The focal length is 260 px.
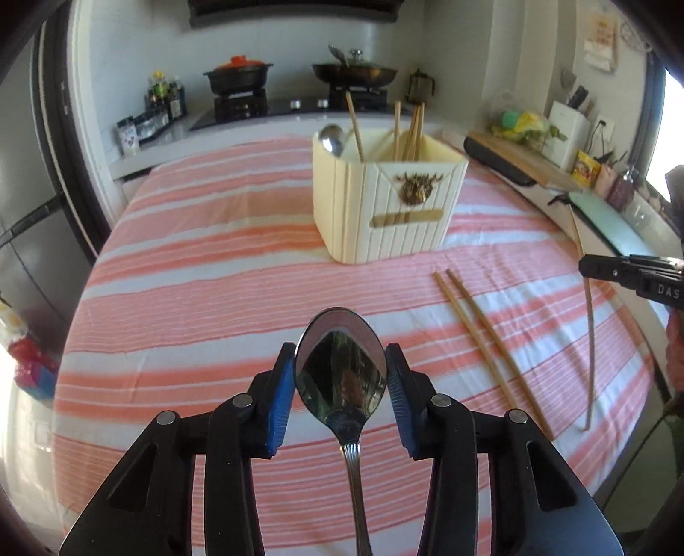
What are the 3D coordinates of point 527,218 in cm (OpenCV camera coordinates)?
(38.5, -13.3, 43.0)

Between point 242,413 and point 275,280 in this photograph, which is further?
point 275,280

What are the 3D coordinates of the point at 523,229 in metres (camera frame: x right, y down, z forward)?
(0.341, -0.099, 0.396)

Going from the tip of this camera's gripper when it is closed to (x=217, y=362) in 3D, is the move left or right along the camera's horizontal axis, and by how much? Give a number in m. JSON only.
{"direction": "left", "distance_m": 0.110}

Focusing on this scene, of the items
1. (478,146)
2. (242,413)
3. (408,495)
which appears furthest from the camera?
(478,146)

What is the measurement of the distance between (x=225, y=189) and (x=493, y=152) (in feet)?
2.109

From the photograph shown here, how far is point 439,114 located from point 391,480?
1173 mm

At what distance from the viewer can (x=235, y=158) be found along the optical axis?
0.537m

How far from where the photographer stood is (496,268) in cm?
31.9

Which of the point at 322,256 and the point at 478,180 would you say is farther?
the point at 478,180

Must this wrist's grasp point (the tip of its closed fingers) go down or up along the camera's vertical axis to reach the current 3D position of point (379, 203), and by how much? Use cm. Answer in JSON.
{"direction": "up", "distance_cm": 11.3}

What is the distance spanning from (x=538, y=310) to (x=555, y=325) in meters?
0.032

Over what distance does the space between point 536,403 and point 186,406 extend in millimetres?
326

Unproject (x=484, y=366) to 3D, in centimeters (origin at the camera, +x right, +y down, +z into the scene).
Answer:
(14.1, 8.1, 22.1)

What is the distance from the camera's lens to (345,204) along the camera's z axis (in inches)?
9.88

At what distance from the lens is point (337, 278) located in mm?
290

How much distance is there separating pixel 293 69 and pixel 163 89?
578 millimetres

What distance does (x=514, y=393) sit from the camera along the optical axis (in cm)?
19.9

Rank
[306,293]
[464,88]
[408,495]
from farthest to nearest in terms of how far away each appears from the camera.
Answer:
1. [464,88]
2. [306,293]
3. [408,495]

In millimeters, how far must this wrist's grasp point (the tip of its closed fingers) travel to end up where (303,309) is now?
136

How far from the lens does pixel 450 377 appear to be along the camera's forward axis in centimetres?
21.5

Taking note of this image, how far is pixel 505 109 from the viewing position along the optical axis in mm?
677

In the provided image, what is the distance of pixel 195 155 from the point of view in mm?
561

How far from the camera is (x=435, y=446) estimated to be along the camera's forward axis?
0.204 feet

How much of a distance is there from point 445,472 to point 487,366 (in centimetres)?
21.5

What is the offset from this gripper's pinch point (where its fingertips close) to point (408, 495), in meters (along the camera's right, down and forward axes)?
(0.051, 0.123, 0.013)

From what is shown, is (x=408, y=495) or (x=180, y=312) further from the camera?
(x=180, y=312)
